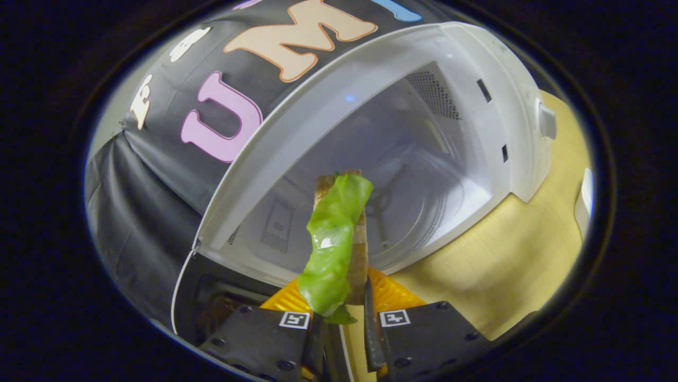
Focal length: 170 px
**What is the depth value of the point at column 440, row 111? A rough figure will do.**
0.12 m

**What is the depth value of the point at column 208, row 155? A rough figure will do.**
0.43 m

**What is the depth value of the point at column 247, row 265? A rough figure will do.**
0.16 m

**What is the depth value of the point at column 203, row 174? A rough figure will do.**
0.47 m

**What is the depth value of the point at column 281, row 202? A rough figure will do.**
0.35 m

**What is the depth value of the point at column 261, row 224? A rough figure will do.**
0.24 m

